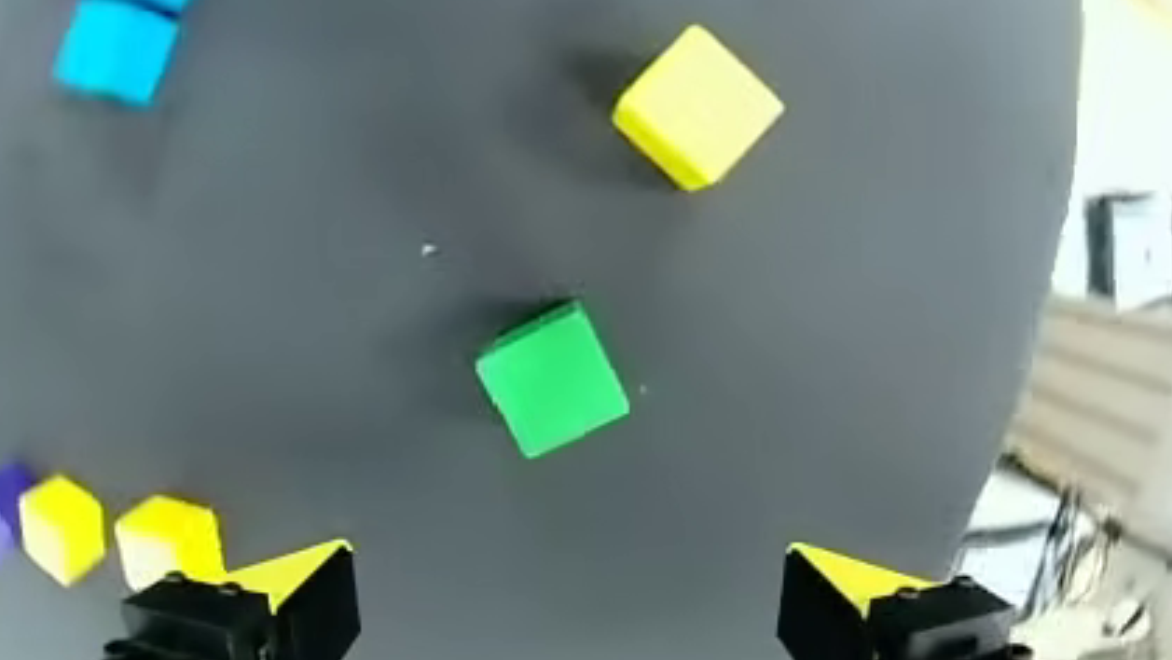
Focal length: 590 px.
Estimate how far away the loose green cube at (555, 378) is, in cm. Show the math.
Actual span: about 3.1 cm
Endpoints: (496, 409), (606, 353)
Span in pixels = sqrt((606 - 496)^2 + (409 - 353)^2) = 123 px
Depth = focal length * actual span / span in pixels = 590 * 3.1 / 123 = 14.9 cm
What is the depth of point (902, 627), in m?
0.061
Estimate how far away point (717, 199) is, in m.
0.168
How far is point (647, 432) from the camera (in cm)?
18.1
